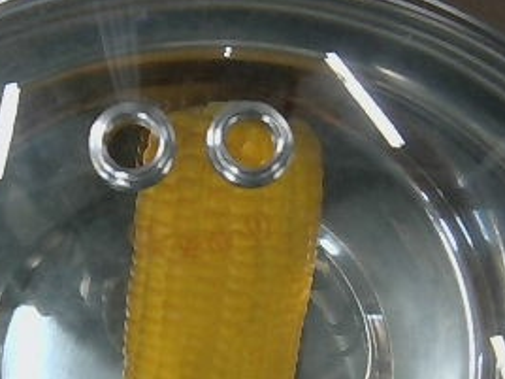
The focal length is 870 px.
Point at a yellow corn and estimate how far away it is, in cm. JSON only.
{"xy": [221, 251], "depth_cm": 22.3}
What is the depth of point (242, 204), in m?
0.22
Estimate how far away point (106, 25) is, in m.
0.18
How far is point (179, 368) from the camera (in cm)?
23.3
